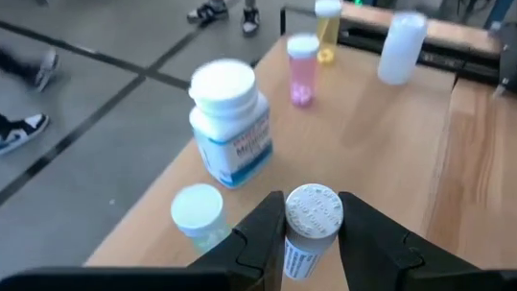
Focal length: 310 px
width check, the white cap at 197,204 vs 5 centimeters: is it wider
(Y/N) N.
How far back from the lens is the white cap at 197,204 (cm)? ~16.1 centimeters.
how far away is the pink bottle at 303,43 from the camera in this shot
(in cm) ~25.6 centimeters.
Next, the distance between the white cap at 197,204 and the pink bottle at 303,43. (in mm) ~162 millimeters.
